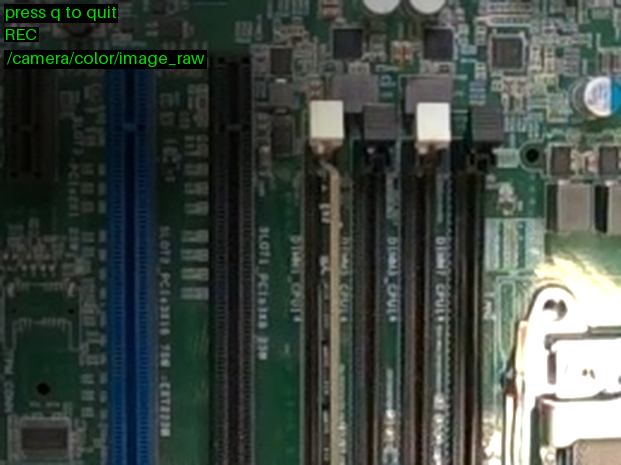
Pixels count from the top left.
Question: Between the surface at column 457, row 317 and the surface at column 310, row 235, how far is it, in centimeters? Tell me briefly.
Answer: Just about 3.5 cm.

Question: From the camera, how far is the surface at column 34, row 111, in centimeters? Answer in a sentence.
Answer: It's 18.8 cm away.

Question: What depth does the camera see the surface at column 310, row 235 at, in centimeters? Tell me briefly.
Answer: Depth: 19.9 cm.

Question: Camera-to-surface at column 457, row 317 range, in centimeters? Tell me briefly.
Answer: About 20.2 cm.

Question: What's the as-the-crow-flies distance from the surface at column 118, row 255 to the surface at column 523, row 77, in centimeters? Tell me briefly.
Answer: Looks like 9.2 cm.

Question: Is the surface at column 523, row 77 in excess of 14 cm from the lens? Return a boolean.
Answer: true

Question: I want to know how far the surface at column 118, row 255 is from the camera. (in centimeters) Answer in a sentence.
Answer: The depth is 18.9 cm.

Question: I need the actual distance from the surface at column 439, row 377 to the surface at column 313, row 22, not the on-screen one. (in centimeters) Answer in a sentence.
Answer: It's about 7.9 cm.

